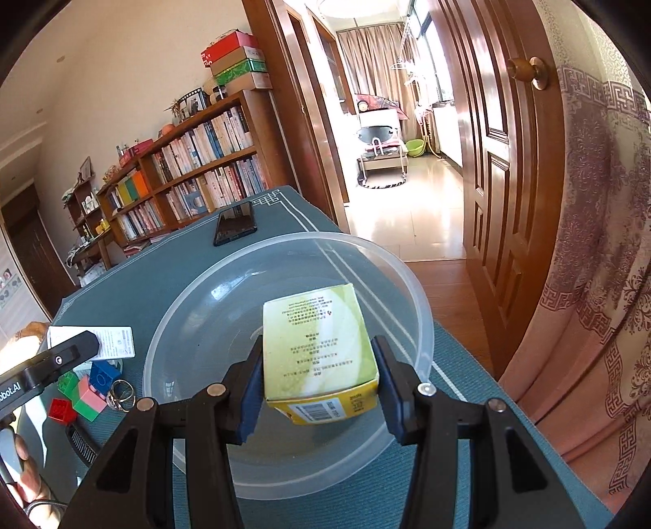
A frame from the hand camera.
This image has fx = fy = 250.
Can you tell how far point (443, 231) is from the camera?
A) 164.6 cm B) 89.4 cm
A
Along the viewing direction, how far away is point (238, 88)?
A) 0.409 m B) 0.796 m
B
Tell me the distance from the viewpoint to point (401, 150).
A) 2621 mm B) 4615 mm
A
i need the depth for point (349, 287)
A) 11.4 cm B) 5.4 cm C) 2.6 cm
A
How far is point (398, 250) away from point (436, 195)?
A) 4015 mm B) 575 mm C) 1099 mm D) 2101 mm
C
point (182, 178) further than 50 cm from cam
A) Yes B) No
A
